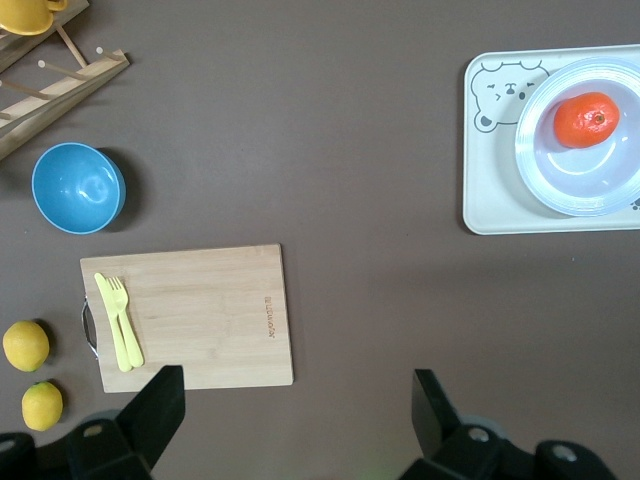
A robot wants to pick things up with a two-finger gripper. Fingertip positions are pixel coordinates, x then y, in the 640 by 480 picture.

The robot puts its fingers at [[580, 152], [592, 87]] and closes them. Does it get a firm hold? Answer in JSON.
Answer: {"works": true}

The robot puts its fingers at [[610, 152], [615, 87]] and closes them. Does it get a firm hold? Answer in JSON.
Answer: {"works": false, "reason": "slips"}

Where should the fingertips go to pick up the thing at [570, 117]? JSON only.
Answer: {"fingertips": [[578, 89], [587, 153]]}

